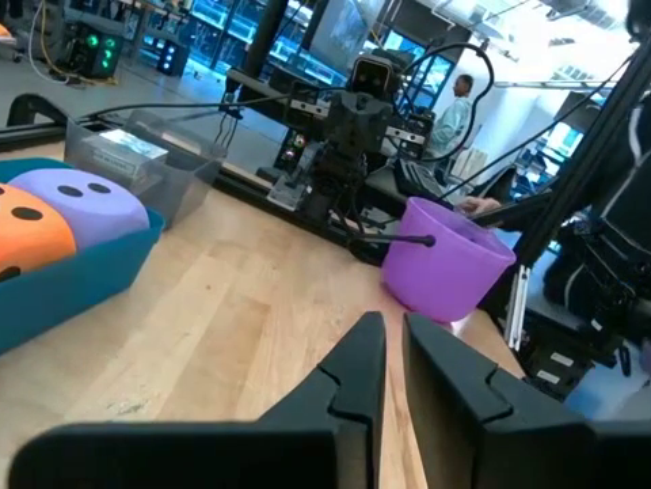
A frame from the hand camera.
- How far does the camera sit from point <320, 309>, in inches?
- Point <320, 309> appears at a camera distance of 20.5 in.
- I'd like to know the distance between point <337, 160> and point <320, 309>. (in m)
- The Euclidean distance from point <337, 160> to point <320, 309> measures 0.282 m.
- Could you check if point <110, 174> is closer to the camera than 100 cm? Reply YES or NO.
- YES
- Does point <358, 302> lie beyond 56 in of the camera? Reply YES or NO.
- NO
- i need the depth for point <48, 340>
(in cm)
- The range from the camera to point <48, 340> is 30.8 cm.
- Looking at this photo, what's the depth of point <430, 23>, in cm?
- Point <430, 23> lies at roughly 481.2 cm from the camera.
